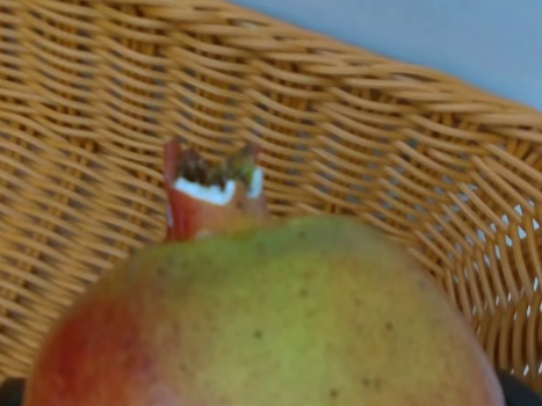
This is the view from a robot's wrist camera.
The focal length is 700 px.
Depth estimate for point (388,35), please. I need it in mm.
222
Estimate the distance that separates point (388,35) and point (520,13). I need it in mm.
38
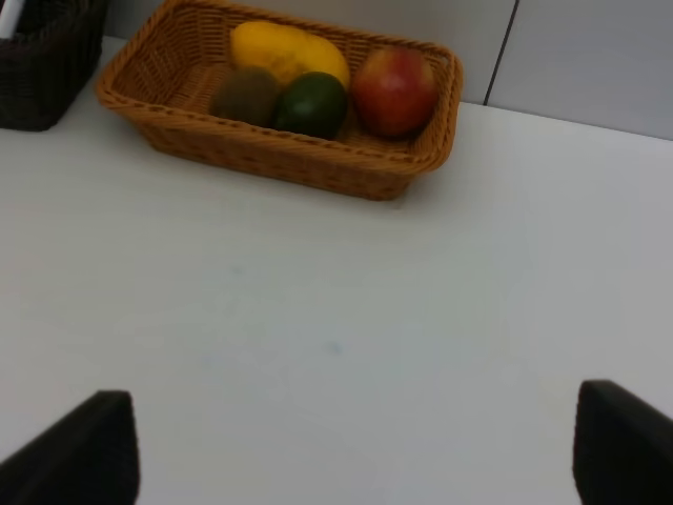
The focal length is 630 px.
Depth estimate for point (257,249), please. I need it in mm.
509
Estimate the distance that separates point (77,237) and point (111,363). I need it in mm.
125
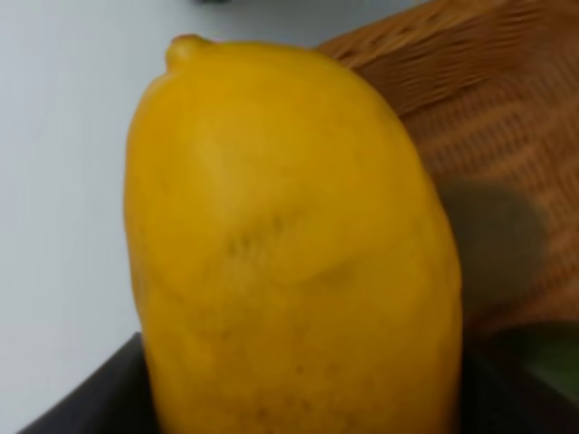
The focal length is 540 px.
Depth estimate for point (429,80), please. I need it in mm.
264
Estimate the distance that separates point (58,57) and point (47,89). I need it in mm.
17
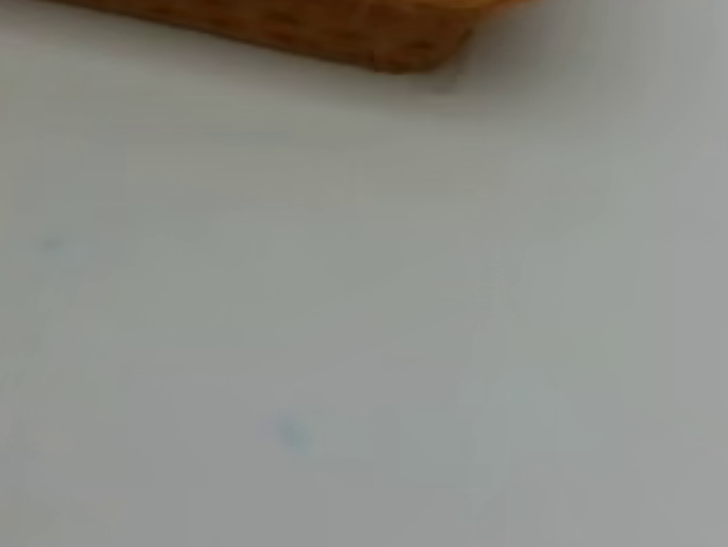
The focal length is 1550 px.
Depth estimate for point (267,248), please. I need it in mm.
499
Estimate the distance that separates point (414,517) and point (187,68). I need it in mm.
194
